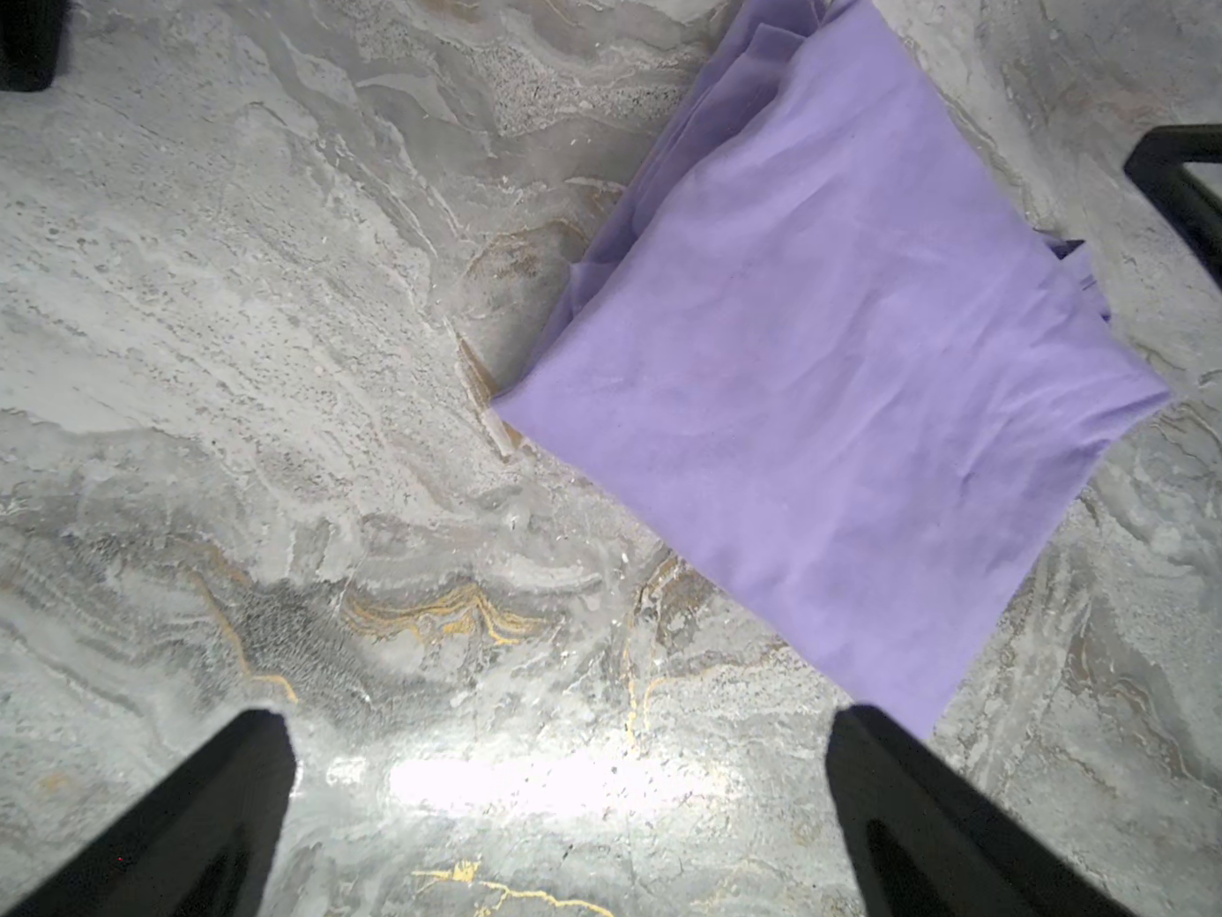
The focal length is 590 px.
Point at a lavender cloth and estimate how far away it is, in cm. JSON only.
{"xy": [830, 370], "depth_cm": 24.5}
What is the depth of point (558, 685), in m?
0.248
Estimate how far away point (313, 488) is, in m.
0.221
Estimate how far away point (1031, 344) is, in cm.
26.1
